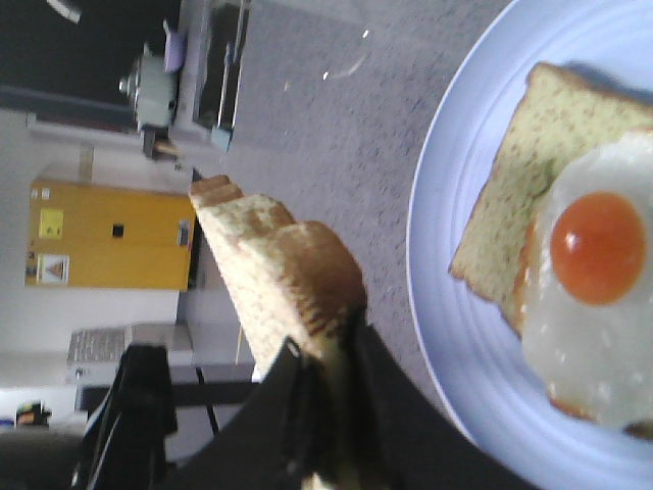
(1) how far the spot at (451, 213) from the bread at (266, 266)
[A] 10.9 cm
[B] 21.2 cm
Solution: B
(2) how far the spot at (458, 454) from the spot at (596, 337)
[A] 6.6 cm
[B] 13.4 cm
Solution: B
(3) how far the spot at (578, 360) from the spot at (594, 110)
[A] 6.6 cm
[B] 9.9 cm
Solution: B
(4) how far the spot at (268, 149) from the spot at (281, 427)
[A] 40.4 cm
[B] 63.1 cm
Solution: B
